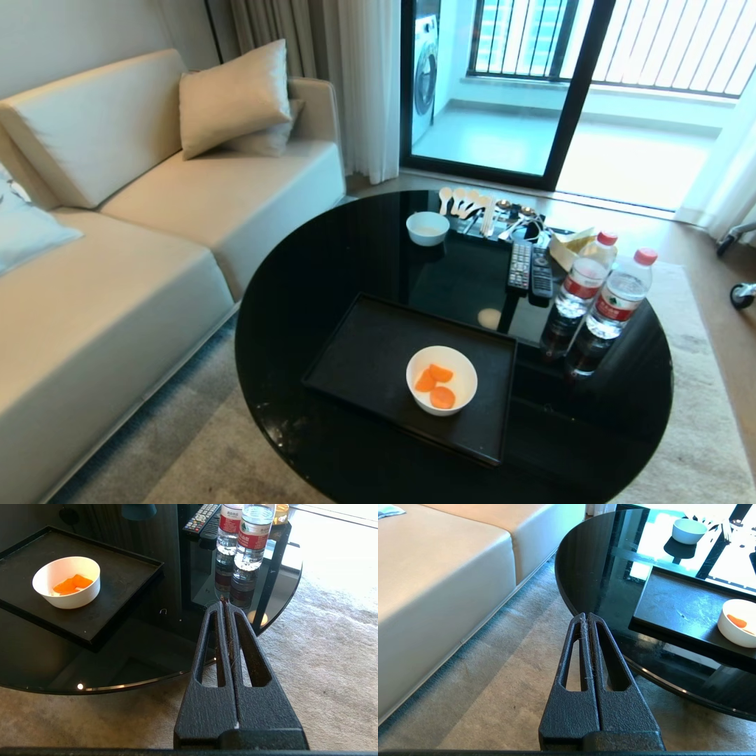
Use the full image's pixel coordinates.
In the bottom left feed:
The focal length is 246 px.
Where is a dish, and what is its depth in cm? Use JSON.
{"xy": [66, 581], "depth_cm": 51.2}
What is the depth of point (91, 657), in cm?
41.1
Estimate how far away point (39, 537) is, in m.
0.624
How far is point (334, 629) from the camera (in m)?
1.038
